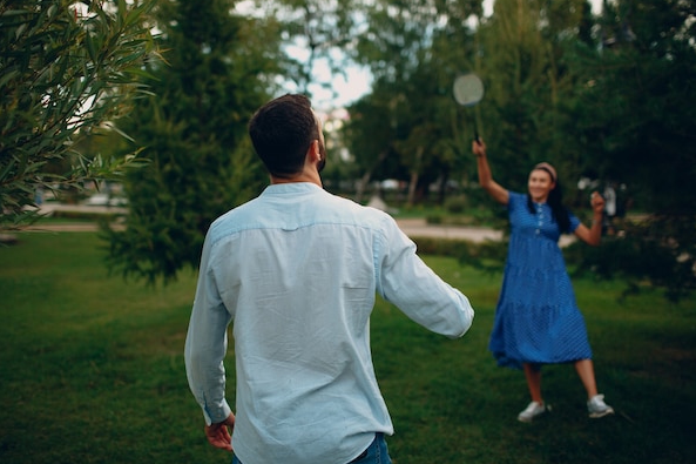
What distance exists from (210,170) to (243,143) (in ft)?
2.05

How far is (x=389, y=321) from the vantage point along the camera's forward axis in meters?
9.66

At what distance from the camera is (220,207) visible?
311 inches

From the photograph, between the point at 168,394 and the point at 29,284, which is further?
the point at 29,284

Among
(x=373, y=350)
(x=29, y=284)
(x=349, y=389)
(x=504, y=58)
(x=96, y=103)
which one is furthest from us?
(x=29, y=284)

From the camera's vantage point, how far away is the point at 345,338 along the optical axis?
185 centimetres

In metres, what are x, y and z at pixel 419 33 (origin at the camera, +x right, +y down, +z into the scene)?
(4.80, -13.30, 37.45)

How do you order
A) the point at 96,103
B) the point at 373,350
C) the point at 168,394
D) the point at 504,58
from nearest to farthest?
the point at 96,103
the point at 168,394
the point at 373,350
the point at 504,58

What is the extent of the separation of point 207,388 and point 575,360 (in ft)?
13.0

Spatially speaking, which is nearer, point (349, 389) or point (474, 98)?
point (349, 389)

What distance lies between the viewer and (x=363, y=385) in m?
1.90

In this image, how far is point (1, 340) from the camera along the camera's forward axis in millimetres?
8196

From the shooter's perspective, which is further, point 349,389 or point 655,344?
point 655,344

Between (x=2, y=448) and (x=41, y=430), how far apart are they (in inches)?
15.1

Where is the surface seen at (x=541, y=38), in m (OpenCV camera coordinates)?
(3.40, -3.40, 9.82)

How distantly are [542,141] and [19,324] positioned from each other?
8.88 m

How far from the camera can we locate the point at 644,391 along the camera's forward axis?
5.96 meters

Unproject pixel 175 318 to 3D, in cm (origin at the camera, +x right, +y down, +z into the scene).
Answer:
(-302, 152, 977)

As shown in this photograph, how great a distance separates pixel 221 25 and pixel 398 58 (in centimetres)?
3235

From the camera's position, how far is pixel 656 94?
5110mm

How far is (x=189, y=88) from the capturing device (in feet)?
27.0

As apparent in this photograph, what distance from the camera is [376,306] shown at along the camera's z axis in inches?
445

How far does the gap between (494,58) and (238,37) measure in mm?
4430
